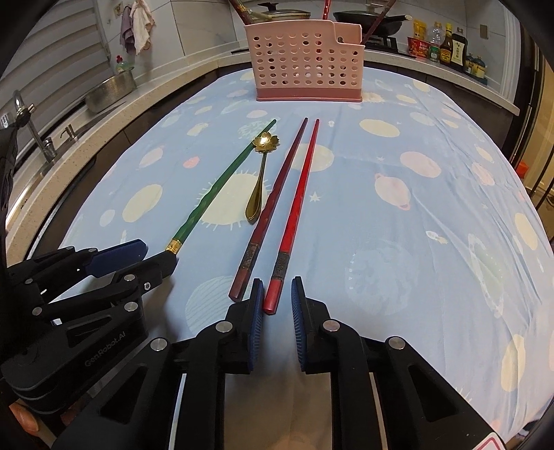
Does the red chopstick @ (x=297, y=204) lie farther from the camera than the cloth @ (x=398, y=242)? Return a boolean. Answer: True
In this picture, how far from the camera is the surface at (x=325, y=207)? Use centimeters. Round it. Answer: Depth: 16 centimeters.
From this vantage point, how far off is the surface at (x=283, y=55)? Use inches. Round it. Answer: I'd say 10 inches.
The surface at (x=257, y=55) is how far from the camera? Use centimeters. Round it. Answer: Estimated at 26 centimeters.
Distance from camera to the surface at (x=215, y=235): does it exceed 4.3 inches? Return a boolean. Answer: True
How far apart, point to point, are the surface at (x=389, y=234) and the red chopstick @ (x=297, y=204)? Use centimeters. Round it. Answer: The distance is about 7 centimeters.
